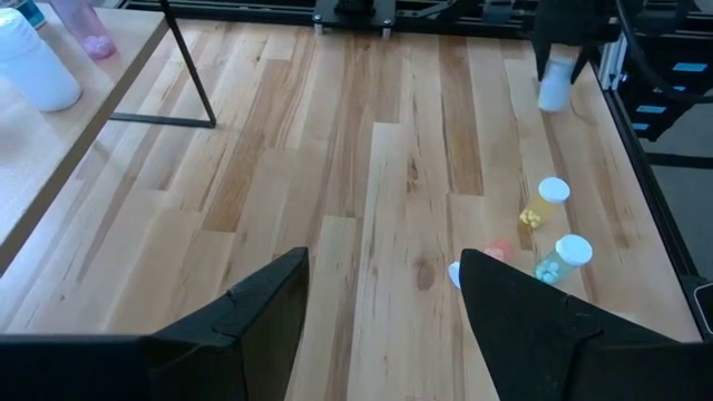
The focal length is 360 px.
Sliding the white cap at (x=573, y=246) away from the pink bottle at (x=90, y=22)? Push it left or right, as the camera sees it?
right
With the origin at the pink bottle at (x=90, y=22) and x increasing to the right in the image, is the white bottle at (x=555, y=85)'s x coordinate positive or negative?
positive
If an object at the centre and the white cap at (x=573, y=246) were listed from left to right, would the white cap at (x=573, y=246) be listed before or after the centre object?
after
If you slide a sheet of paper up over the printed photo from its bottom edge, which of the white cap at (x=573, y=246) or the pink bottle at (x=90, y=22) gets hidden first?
the white cap
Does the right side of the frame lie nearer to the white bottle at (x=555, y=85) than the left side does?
yes
